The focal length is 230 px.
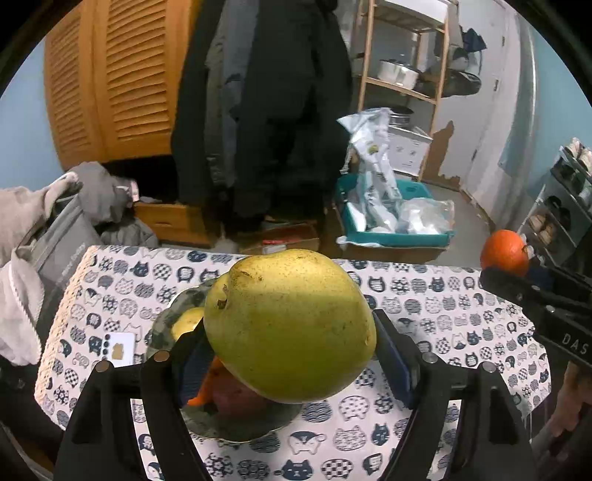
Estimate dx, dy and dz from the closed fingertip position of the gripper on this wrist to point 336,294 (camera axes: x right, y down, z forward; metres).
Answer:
(0.015, -0.019, -0.051)

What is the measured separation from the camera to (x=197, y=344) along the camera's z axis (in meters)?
0.08

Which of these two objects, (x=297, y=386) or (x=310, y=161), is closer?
(x=297, y=386)

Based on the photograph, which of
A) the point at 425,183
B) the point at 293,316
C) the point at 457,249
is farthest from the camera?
the point at 425,183

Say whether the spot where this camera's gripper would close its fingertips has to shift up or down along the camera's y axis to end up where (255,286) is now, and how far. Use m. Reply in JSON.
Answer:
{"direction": "up", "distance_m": 0.022}

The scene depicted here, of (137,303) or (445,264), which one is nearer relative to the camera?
(137,303)

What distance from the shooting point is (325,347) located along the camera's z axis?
72 mm

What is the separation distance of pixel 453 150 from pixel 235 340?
6.580ft

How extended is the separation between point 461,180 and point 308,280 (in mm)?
2166

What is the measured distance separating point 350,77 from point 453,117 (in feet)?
4.10

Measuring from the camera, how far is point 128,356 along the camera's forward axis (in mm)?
267

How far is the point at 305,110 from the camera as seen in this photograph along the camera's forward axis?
1.648 ft

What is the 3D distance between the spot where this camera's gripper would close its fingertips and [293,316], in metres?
0.06

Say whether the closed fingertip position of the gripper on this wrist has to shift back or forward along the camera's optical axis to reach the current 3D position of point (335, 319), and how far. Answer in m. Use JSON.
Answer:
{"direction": "back", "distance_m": 0.055}

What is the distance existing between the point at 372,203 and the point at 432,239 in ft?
0.67

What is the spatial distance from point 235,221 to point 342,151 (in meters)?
0.48

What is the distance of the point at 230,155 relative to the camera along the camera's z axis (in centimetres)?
51.1

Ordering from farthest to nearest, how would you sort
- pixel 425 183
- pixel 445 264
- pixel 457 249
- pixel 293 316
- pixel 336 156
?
pixel 425 183 > pixel 457 249 > pixel 445 264 > pixel 336 156 > pixel 293 316

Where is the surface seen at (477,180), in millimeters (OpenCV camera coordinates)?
(1542, -581, 1382)

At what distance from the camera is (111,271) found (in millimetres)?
360

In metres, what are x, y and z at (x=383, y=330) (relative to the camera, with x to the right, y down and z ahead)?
(0.040, 0.036, 0.091)

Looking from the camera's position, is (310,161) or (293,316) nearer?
(293,316)

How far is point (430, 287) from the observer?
0.41 meters

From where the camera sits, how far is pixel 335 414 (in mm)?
240

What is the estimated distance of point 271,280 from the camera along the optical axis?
76mm

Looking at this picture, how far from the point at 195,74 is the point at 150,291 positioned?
503 millimetres

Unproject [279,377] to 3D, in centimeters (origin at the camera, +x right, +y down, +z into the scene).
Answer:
(-0.5, 4.5, 7.0)
